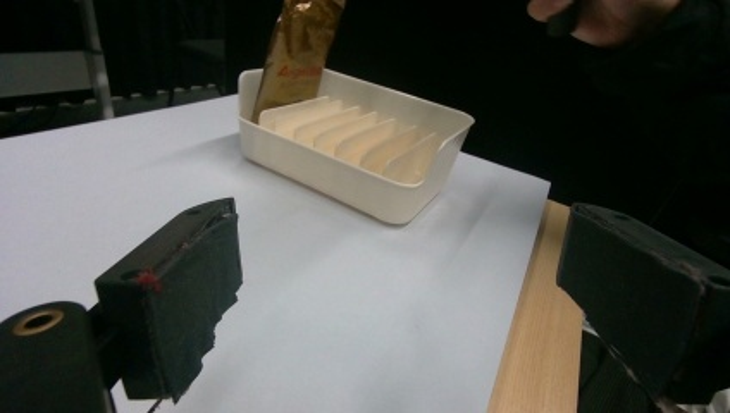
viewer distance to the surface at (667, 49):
11 inches
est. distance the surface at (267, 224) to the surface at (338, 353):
6 inches
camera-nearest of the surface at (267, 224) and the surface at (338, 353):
the surface at (338, 353)
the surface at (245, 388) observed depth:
8 inches
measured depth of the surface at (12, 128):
67 inches
